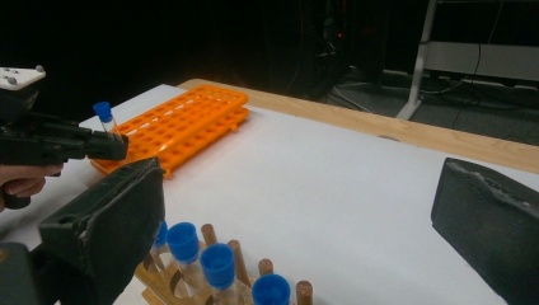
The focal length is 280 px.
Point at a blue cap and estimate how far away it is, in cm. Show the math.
Location: (218, 254)
Endpoints: (215, 244), (220, 288)
Size in pixels = sqrt((220 - 215)^2 + (288 - 244)^2) = 44 px
Real size: about 2.1 cm
Depth = focal length * real size / size in pixels = 280 * 2.1 / 44 = 13.4 cm
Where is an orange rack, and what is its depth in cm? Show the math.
Location: (174, 130)
Endpoints: (101, 172), (247, 99)
Size in pixels = sqrt((247 - 101)^2 + (172 - 99)^2) = 163 px
Real size: about 24.0 cm
Depth = focal length * real size / size in pixels = 280 * 24.0 / 163 = 41.2 cm
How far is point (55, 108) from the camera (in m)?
0.998
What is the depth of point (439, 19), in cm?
158.5
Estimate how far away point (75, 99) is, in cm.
105.2
